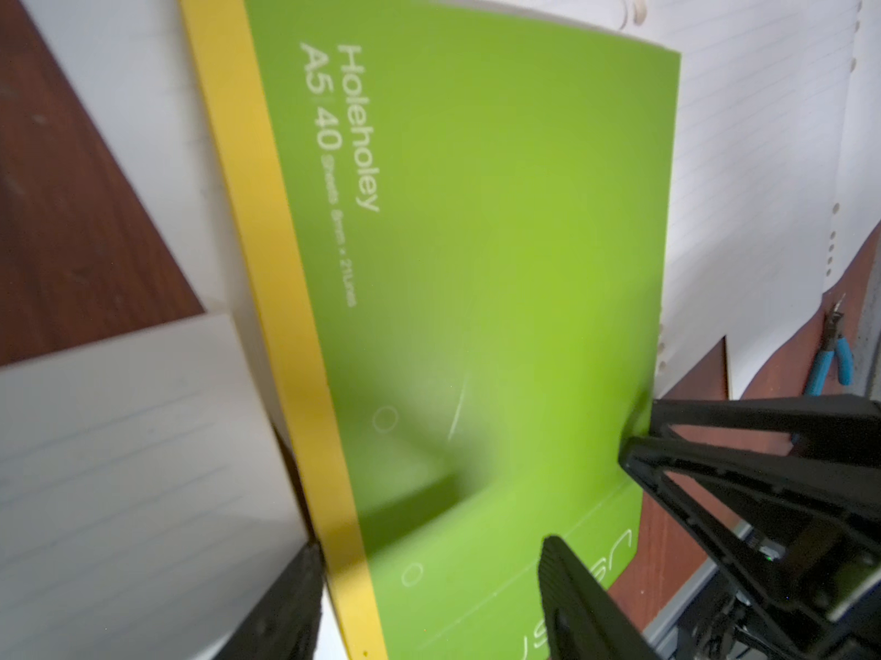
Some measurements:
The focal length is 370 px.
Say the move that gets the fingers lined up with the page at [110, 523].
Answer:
left: 6.7 cm, then up: 2.2 cm
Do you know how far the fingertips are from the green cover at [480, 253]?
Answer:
7.3 cm
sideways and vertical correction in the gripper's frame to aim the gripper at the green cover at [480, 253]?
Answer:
right: 1.1 cm, then up: 6.1 cm
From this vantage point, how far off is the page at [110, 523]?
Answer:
7.5 cm
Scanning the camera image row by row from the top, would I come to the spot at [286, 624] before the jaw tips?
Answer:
no
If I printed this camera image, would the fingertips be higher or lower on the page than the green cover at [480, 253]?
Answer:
lower
